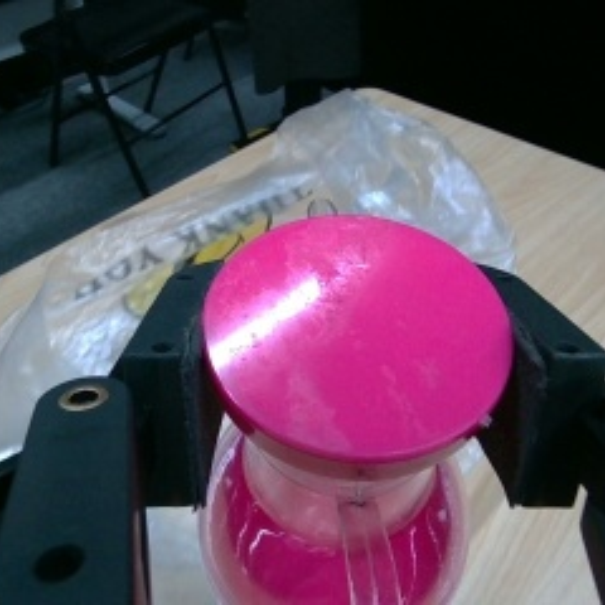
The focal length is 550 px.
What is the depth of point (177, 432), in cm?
7.9
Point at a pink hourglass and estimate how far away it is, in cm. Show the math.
Location: (356, 323)
Edge pixels: (226, 409), (486, 413)
Span in pixels = sqrt((486 - 226)**2 + (413 - 409)**2) = 260 px
Physical span ~ 3.5 cm
Distance from the camera = focal length * physical span / span in pixels = 550 * 3.5 / 260 = 7.4 cm
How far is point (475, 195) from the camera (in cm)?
31.9
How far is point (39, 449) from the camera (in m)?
0.06
